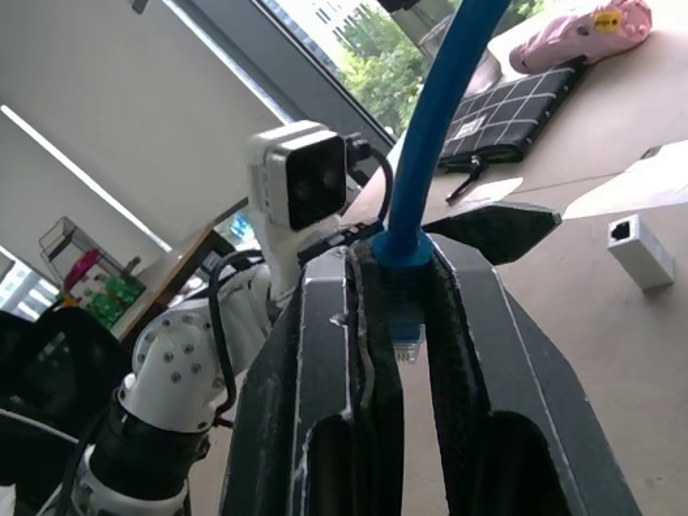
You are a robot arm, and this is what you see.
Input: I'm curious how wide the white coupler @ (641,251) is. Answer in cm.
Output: Around 2.3 centimeters
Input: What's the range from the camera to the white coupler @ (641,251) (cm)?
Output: Around 25.7 centimeters
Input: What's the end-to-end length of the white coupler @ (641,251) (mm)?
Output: Around 40 millimeters
